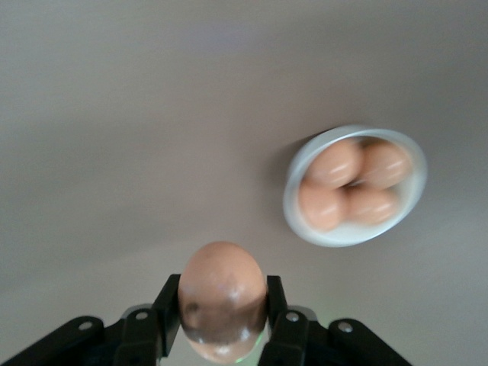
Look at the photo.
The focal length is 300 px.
Which of the tan-orange egg at <334, 168> or the bowl at <349, 232> would throw a shadow covering less area if both stood equally far from a single light?
=> the tan-orange egg
Splitting the photo down the middle, which half would be wrong to throw away if the tan-orange egg at <334, 168> is needed, left or right?
=> right
